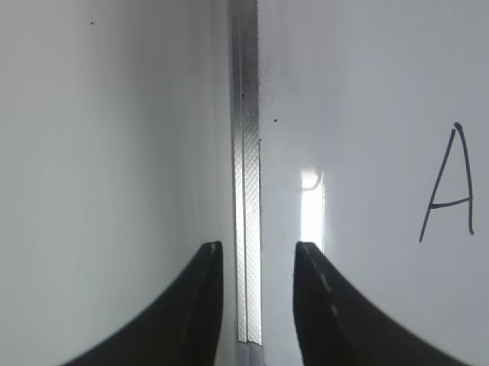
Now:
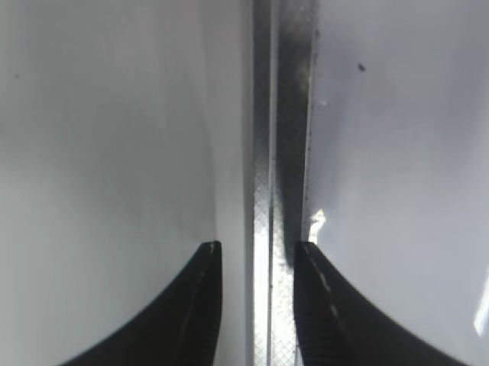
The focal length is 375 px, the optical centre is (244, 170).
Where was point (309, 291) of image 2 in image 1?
on the gripper
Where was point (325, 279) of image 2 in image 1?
on the gripper
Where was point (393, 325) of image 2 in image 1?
on the gripper
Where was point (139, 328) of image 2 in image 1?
on the gripper
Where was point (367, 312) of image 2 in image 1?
on the gripper
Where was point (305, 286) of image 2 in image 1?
on the gripper
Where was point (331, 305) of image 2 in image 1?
on the gripper
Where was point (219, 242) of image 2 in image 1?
on the gripper
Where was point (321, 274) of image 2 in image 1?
on the gripper
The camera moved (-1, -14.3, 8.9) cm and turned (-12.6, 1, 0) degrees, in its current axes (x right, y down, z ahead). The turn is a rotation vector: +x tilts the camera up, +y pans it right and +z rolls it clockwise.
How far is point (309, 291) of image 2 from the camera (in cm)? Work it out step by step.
In image 1: it moves with the camera, so can't triangulate
Depth by eye: about 9.5 cm
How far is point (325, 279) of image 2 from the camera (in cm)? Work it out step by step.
In image 1: it moves with the camera, so can't triangulate
Depth by eye: about 9.3 cm
